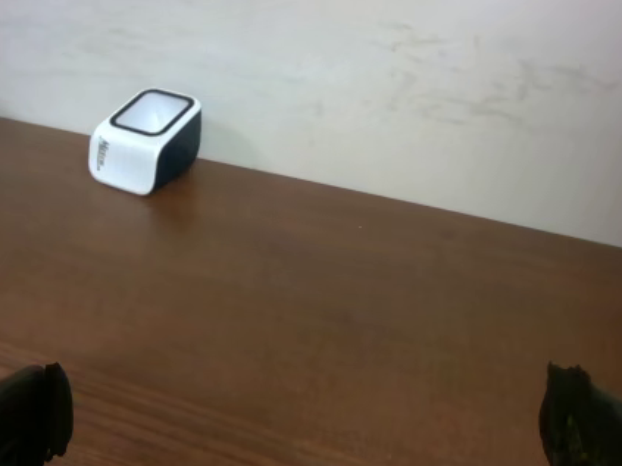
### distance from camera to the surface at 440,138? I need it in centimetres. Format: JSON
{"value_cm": 59.0}

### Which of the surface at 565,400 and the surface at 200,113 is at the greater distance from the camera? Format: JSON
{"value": "surface at 200,113"}

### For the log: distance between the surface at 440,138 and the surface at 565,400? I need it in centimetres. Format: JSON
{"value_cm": 53.4}

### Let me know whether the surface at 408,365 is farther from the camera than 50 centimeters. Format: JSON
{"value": false}

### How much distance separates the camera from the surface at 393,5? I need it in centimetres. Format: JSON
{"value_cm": 52.7}

